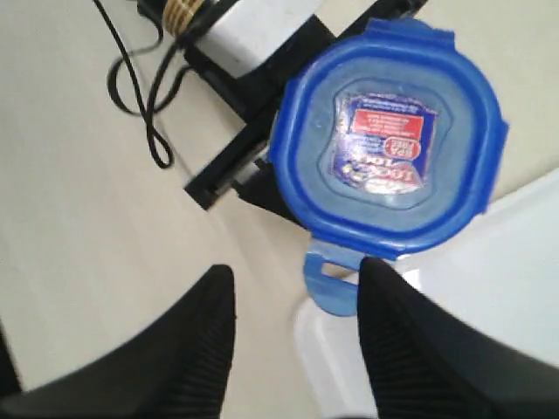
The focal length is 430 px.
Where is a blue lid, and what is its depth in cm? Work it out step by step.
Position in the image: (389, 134)
Opposite edges: (293, 212), (482, 76)
Apparent size = sqrt((482 - 293)^2 + (212 - 76)^2) = 233 px
True size ≈ 8.9 cm
Distance = focal length * true size / apparent size = 430 * 8.9 / 233 = 16.4 cm
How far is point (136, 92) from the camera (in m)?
0.376
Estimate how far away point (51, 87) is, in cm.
38.8
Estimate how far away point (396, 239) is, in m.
0.165
